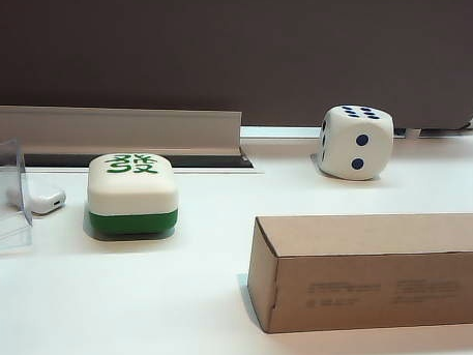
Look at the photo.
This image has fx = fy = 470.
What width must the gripper clear to close on the large die @ (356, 132)? 9 centimetres
Give me the range from the camera to the large die @ (356, 132). 60 centimetres
